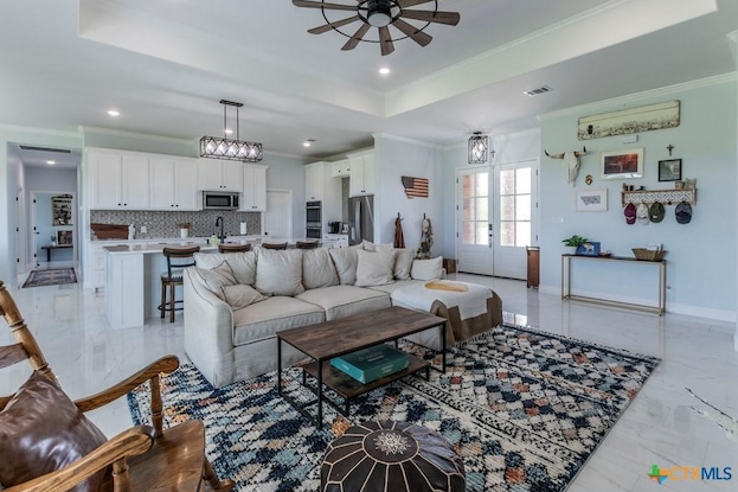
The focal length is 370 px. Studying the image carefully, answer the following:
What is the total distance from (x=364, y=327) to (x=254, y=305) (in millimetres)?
1130

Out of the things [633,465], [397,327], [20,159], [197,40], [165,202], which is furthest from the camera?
[20,159]

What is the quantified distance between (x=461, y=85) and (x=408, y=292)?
8.83ft

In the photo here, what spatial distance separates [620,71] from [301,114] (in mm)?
4005

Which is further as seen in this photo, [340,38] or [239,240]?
[239,240]

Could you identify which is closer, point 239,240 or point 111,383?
point 111,383

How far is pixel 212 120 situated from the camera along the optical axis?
228 inches

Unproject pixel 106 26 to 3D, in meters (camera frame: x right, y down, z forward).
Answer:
(-2.31, -1.92, 3.24)

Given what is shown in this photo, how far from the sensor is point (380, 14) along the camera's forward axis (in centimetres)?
255

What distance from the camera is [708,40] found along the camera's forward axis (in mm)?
3428

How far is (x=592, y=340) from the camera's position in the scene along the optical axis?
3.65 metres

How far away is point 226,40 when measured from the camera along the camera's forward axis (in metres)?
3.89

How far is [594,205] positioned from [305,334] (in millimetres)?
4847

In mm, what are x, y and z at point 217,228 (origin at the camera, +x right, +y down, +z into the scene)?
(-3188, -374, 7756)

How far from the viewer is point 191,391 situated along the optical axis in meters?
2.61

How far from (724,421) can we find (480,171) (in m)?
7.20

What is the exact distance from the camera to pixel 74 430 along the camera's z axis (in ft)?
3.54

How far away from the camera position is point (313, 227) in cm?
864

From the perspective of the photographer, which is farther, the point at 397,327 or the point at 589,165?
the point at 589,165

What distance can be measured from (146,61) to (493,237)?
633 cm

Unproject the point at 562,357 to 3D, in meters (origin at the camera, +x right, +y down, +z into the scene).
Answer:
(1.68, 0.97, 3.20)

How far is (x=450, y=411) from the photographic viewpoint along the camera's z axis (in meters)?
2.33

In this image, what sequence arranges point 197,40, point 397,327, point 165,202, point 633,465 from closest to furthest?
1. point 633,465
2. point 397,327
3. point 197,40
4. point 165,202
